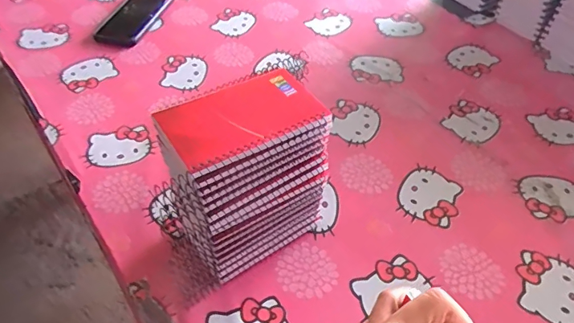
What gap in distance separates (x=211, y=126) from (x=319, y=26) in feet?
1.632

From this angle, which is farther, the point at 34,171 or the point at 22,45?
the point at 34,171

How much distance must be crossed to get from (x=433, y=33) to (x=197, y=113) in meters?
0.556

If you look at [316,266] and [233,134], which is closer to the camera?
[233,134]

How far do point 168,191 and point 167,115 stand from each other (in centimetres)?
7.9

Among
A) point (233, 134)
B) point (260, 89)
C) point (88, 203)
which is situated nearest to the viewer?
point (233, 134)

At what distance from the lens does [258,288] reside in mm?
468

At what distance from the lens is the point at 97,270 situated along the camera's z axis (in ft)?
4.802

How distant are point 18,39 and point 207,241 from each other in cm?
59.8

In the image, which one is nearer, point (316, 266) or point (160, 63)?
point (316, 266)

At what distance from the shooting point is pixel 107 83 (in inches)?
28.15

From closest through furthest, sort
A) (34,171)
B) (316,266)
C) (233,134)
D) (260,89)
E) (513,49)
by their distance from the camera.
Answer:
(233,134) < (260,89) < (316,266) < (513,49) < (34,171)

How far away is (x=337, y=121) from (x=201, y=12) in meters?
0.370

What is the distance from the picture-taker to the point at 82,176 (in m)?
0.586

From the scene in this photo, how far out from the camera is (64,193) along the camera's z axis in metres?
1.621

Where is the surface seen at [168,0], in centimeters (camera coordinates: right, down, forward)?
(-21.5, -29.3, 86.1)

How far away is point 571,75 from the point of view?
2.364ft

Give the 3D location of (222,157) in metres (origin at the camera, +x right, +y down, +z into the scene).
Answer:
(-0.050, -0.003, 0.362)

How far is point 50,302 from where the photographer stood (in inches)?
55.04

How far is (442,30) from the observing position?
803 millimetres

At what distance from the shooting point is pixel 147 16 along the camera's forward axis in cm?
81.6

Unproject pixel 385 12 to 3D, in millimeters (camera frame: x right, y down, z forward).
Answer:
(181, -271, 841)

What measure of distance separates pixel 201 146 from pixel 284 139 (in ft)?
0.221
